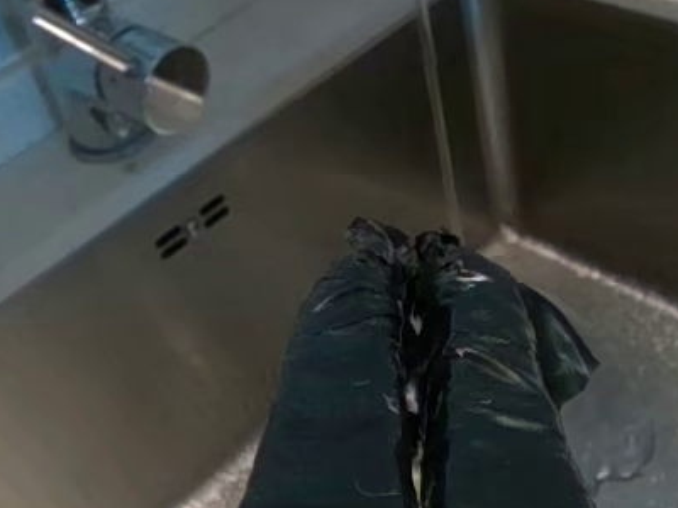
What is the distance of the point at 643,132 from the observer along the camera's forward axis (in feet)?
2.208

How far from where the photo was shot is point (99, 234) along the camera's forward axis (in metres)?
0.574

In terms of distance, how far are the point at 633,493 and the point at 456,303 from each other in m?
0.545

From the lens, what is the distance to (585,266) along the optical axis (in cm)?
76.5

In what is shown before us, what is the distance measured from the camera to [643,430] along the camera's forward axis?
2.160 feet

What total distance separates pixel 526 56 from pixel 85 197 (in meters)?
0.293

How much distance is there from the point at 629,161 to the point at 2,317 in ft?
1.264

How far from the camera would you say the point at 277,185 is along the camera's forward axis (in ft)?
2.119

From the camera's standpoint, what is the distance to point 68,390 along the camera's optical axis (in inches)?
23.33

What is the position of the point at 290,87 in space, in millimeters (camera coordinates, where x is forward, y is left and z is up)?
(640, 28, 93)

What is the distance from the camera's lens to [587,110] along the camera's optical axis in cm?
69.5

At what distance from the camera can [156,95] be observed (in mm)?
540

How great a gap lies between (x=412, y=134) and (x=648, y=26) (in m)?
0.155

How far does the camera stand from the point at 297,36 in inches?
26.55

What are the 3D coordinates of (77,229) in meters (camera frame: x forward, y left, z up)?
(0.574, 0.136, 0.011)

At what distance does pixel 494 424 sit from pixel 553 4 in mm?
601

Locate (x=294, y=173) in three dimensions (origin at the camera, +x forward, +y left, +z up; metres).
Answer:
(0.653, 0.027, 0.045)
